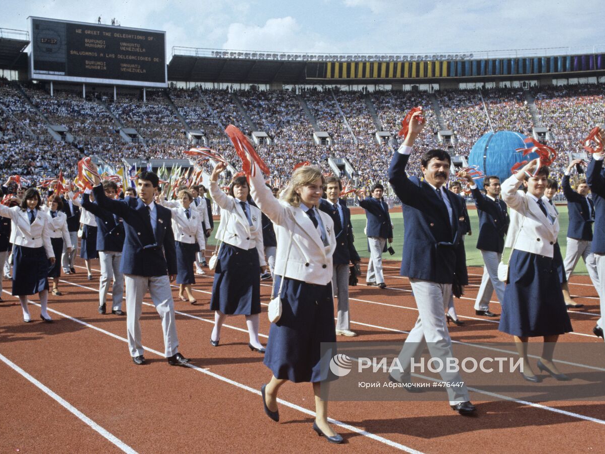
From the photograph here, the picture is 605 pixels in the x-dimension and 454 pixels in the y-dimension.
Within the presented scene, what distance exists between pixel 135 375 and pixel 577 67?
6500cm

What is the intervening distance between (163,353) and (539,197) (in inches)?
171

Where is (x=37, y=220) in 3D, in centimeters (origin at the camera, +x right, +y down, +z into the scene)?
(-388, -9, 871)

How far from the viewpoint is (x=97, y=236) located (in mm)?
9527

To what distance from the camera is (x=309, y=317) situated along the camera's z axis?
160 inches

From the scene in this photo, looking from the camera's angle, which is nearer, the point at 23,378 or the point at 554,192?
the point at 23,378

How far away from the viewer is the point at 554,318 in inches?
197

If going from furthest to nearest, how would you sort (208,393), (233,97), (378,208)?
(233,97) > (378,208) > (208,393)

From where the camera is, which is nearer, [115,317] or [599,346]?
[599,346]

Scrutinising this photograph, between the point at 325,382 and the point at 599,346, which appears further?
the point at 599,346

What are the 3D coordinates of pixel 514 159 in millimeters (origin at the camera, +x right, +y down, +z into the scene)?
(13774, -4368, 37689)

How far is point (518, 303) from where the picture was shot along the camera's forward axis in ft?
16.7

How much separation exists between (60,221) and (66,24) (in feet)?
138

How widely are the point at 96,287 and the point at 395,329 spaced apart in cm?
696

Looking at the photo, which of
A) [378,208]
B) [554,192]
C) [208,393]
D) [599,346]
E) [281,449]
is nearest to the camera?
[281,449]

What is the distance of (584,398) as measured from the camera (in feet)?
15.3

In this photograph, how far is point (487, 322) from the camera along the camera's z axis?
7.86 m

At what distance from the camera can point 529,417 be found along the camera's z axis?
4.35 meters

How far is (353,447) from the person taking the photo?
3.94 meters

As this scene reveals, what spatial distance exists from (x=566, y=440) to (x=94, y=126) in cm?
4806

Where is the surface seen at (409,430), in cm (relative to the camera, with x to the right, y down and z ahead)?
(77, 146, 418)

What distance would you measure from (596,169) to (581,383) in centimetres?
202

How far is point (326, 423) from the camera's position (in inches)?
161
